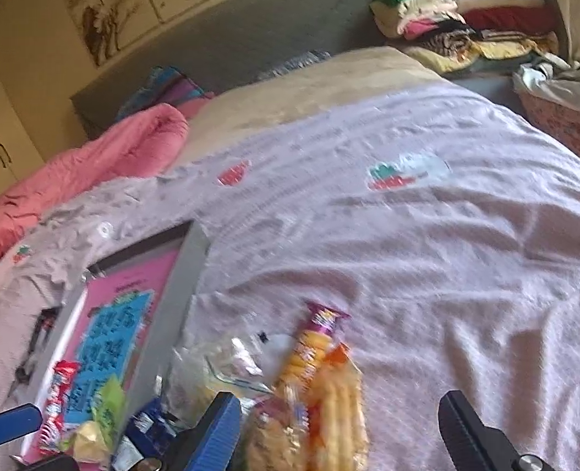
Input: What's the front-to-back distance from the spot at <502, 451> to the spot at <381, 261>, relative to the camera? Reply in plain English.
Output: 18.8 cm behind.
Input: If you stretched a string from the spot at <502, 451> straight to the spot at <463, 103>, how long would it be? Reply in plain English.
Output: It's about 59.3 cm.
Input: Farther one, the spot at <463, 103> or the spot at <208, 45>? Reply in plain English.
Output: The spot at <208, 45> is more distant.
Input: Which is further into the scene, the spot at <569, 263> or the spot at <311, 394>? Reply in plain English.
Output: Looks like the spot at <569, 263>.
